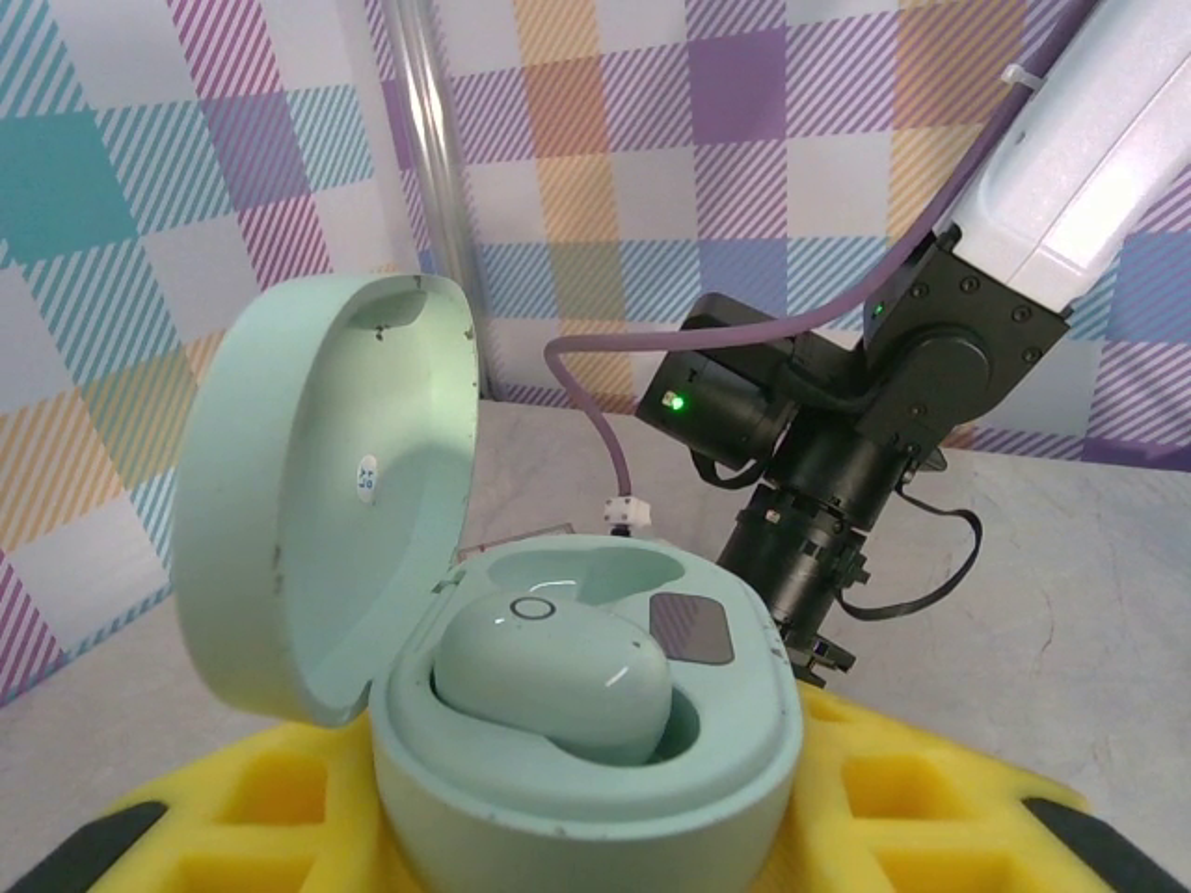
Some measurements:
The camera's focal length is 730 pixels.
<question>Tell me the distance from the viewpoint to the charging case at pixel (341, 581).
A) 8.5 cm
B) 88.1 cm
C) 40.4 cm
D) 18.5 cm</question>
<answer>A</answer>
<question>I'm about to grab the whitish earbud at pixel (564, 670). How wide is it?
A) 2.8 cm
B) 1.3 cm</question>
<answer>B</answer>
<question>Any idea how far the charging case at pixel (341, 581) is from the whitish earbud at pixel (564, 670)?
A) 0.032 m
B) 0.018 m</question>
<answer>A</answer>
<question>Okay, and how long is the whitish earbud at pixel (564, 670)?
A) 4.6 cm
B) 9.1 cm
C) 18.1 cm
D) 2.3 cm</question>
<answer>D</answer>
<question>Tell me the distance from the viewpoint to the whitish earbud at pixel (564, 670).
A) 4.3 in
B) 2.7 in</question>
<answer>B</answer>
